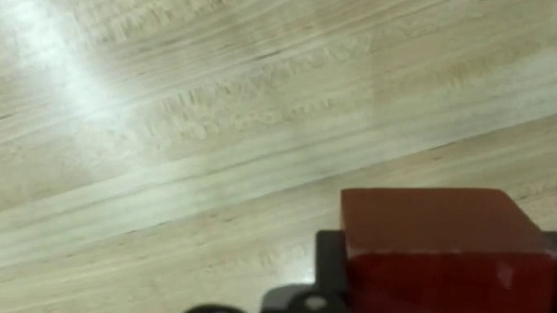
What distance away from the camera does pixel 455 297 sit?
0.462 ft

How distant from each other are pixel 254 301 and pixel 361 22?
0.135m

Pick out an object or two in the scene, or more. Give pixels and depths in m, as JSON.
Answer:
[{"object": "block", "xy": [451, 286], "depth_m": 0.140}]

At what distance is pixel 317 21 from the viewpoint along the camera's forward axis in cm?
23.6

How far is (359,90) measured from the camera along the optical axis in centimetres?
24.1

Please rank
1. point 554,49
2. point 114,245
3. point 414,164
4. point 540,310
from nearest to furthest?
point 540,310
point 554,49
point 414,164
point 114,245

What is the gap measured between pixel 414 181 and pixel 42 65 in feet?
0.523

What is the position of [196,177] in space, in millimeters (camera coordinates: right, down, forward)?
(-35, 9, 266)

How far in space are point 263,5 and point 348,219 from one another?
0.106 m

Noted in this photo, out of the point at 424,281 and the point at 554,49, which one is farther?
the point at 554,49

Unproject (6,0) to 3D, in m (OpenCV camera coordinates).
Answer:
(-0.105, -0.060, 0.254)

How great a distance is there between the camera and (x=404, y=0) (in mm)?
228

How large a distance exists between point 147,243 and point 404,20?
149 millimetres

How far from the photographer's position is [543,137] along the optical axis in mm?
235

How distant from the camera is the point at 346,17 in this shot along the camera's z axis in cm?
23.3

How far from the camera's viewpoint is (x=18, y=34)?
0.846ft

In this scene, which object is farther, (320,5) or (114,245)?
(114,245)

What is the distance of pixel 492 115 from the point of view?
23.5 centimetres
